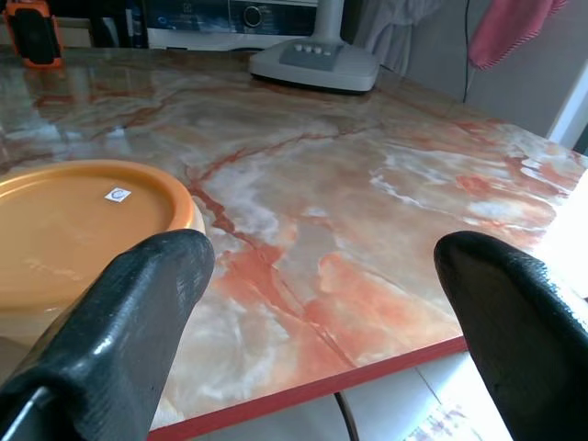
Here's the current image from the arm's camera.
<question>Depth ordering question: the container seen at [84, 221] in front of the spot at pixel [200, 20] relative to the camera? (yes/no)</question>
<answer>yes</answer>
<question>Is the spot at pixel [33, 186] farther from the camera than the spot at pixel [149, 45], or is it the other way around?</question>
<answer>spot at pixel [149, 45]</answer>
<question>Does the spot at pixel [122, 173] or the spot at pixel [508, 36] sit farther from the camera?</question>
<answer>spot at pixel [508, 36]</answer>
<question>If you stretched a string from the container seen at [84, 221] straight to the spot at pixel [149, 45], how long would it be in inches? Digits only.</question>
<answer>37.9</answer>
